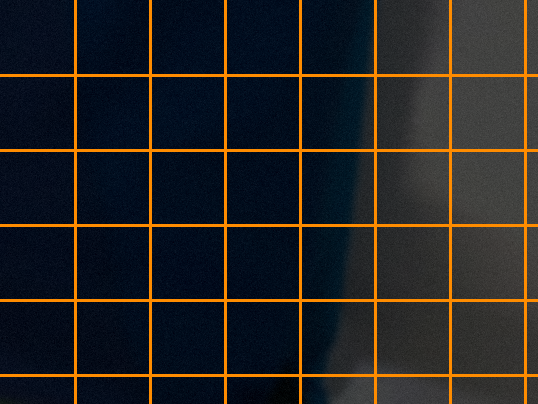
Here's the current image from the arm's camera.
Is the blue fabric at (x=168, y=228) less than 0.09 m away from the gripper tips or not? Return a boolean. true
